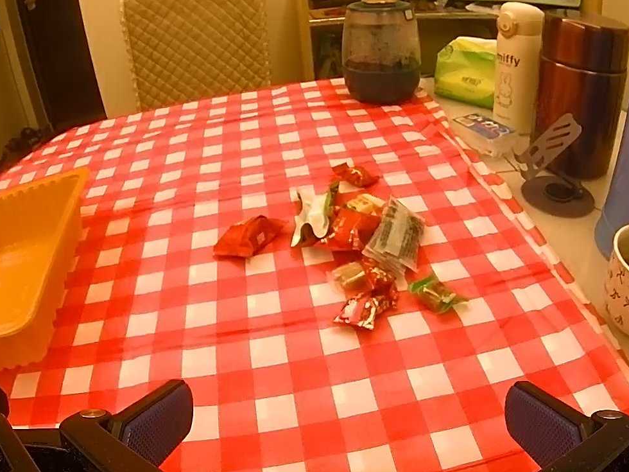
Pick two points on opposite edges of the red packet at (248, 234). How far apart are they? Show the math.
True size ~ 5.8 cm
Opposite edges: (223, 256), (269, 218)
Size in the image = sqrt((269 - 223)**2 + (256 - 218)**2) = 60 px
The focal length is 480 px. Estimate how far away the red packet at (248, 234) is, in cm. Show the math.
Depth = focal length * true size / size in the image = 480 * 5.8 / 60 = 46.4 cm
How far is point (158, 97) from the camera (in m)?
1.30
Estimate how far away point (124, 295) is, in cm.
42.3
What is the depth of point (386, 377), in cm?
33.8
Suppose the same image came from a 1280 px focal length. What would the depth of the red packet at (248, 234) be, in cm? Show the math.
Depth = focal length * true size / size in the image = 1280 * 5.8 / 60 = 123.7 cm
